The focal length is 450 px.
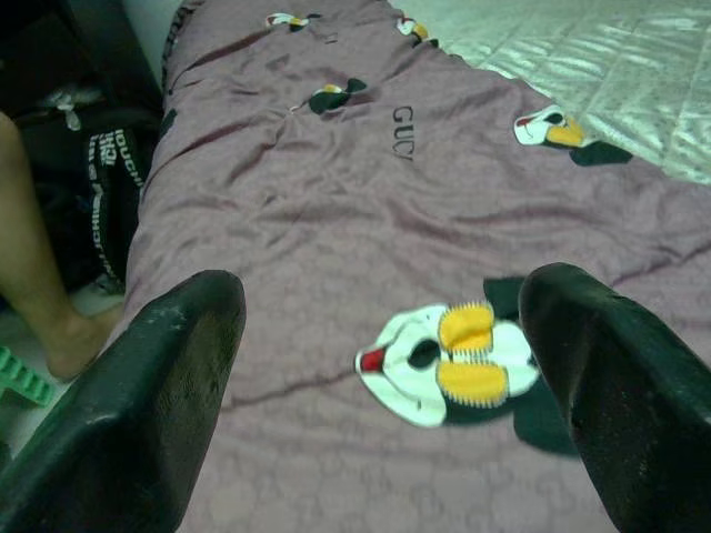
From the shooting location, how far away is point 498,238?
34.2 centimetres

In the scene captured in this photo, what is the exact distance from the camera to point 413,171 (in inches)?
17.59

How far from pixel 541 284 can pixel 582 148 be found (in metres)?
0.40

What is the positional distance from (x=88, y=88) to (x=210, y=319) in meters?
1.05

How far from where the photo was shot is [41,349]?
0.93 metres

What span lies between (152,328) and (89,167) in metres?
1.01

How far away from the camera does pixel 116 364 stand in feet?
0.20

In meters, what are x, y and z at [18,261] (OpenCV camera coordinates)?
(-0.589, -0.008, 0.778)

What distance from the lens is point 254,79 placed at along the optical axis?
2.438 ft

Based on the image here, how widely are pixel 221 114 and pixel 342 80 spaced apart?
184mm

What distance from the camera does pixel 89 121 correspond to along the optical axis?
92.9 cm

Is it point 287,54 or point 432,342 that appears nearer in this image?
point 432,342

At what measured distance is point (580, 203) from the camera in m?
0.35

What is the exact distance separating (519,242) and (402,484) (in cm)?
19.7

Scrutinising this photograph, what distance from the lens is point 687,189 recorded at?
348 millimetres

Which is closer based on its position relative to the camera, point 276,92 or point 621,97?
point 621,97

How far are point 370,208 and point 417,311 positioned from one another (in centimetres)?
13.4

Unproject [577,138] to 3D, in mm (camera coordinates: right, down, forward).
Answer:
(217, -127, 447)

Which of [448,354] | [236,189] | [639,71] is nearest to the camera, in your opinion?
[448,354]

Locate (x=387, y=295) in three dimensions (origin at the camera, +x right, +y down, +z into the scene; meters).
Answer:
(0.020, 0.021, 0.316)

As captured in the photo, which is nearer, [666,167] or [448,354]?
[448,354]

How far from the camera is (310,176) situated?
0.47 metres

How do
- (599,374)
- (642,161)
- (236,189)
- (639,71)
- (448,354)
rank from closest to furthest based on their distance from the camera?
(599,374), (448,354), (642,161), (236,189), (639,71)
